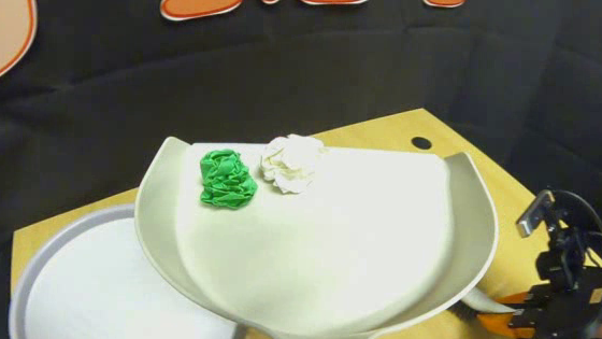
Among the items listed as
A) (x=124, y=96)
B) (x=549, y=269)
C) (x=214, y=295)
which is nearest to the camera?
(x=214, y=295)

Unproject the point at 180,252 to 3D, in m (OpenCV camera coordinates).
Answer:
(-0.063, 0.047, 0.165)

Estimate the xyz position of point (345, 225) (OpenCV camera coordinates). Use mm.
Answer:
(24, 34, 179)

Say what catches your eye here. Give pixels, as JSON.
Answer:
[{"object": "white bin", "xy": [110, 327]}]

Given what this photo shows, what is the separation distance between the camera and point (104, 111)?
1.294ft

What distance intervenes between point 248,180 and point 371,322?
108mm

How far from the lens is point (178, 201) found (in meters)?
0.185

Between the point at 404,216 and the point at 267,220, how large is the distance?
0.075m

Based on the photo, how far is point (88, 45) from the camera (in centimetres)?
30.7

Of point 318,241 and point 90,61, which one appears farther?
point 90,61

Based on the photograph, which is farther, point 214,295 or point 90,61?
point 90,61

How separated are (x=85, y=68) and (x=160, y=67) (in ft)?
0.324

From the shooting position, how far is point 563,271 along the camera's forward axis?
0.785 feet

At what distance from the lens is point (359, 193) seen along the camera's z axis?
0.626ft

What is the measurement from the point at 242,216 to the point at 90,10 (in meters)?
0.305

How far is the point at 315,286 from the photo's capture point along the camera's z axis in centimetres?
15.6

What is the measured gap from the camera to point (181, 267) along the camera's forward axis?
155mm

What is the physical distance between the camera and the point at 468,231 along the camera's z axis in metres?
0.162
